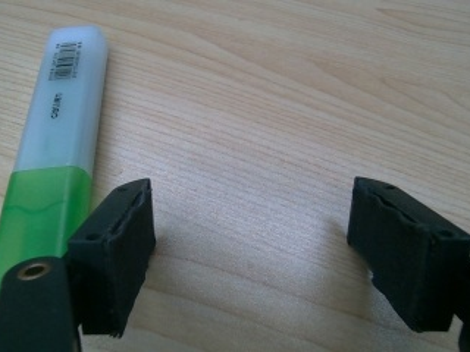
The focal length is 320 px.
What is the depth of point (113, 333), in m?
0.065
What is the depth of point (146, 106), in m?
0.138
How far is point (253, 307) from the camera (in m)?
0.097
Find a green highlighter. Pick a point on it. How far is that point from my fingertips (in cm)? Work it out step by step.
Where the fingertips would meet: at (249, 194), depth ≈ 11.2 cm
Green highlighter: at (46, 206), depth ≈ 9.7 cm
Ahead = object depth - fingertip depth = 9.7 - 11.2 = -1.5 cm
Right of the fingertips ≈ -6.3 cm
Down from the fingertips ≈ 0.3 cm
Straight-line distance = sqrt(ahead^2 + right^2 + down^2) = sqrt((-1.5)^2 + (-6.3)^2 + 0.3^2) = 6.5 cm
